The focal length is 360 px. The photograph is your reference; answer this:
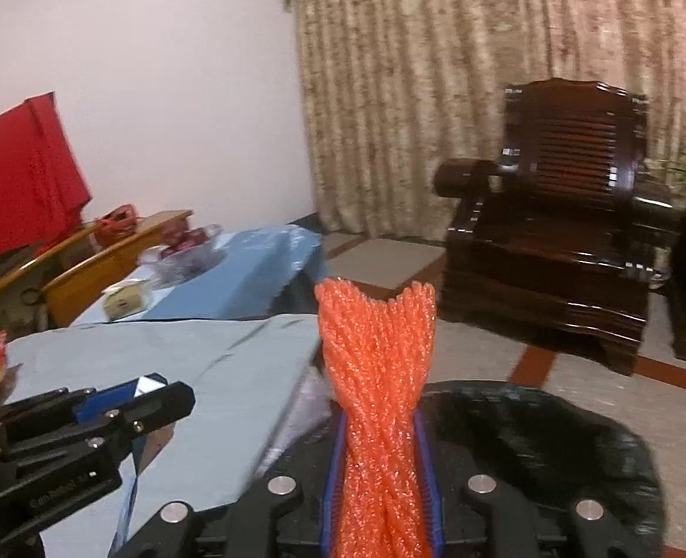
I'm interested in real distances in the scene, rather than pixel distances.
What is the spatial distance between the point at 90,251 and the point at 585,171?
7.554 feet

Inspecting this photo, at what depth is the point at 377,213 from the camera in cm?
246.4

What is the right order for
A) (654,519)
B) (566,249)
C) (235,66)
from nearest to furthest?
(654,519) < (566,249) < (235,66)

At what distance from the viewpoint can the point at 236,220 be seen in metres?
2.274

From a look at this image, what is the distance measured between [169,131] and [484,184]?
170.1 centimetres

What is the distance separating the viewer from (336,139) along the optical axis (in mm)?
2443

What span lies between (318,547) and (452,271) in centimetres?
130.9

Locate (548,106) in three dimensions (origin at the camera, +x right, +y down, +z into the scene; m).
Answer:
(0.909, -0.839, 1.330)

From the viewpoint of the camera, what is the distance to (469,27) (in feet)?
4.961

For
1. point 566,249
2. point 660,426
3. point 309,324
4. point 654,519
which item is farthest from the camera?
point 566,249

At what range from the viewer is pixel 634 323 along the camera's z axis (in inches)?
32.85

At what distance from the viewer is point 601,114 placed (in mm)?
1165

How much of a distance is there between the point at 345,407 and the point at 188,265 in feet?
2.844

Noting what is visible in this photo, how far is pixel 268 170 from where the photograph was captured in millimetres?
2397

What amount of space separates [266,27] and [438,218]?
1870 mm

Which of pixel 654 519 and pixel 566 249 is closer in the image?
pixel 654 519

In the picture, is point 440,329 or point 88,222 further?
point 88,222

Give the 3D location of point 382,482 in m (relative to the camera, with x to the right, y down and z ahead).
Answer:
(0.011, 0.062, 0.096)

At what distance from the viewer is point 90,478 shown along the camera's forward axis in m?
0.081

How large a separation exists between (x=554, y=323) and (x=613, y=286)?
247mm

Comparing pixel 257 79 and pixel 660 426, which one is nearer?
pixel 660 426

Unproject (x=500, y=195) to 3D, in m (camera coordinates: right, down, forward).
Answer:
(0.630, -0.359, 1.345)

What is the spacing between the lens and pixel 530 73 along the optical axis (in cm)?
139.7
